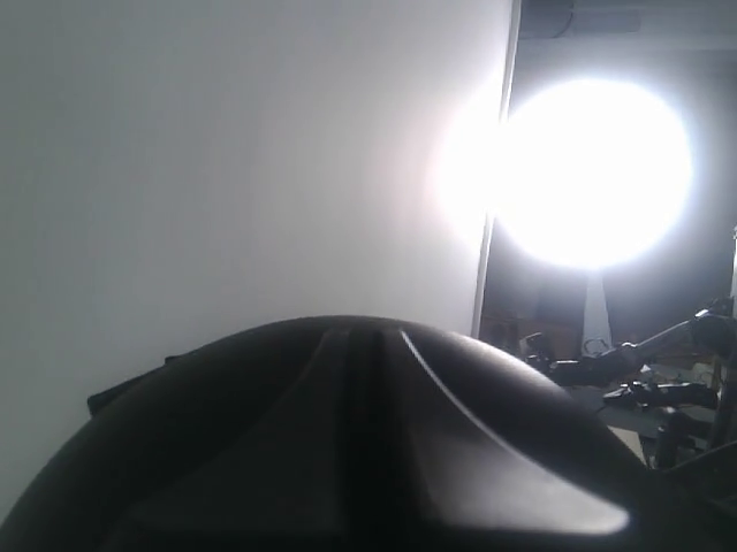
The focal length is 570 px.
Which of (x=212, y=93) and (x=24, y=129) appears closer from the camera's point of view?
(x=24, y=129)

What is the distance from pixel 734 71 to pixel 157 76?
10.532ft

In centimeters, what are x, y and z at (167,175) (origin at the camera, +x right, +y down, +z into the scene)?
(-18.2, -6.9, 52.2)

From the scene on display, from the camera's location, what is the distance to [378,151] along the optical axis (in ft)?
2.96

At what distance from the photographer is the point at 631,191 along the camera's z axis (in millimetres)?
1978

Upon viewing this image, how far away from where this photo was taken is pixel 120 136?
0.47 m

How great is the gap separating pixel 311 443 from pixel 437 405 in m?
0.02

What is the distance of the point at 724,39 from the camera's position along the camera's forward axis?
2840 mm

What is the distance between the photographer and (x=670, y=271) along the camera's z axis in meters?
2.80

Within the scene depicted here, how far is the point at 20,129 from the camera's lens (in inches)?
15.68

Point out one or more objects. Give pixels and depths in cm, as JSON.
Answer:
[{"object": "big white panel", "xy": [229, 160], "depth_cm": 58.9}]

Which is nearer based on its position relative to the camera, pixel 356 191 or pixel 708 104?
pixel 356 191

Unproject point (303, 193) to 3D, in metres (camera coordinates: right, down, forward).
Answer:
(-0.080, -0.073, 0.724)

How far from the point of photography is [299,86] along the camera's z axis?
26.63 inches

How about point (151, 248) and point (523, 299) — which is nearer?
point (151, 248)

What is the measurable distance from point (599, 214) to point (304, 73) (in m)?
1.60

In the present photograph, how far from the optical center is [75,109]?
435 mm

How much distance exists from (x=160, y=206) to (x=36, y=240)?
0.384 ft
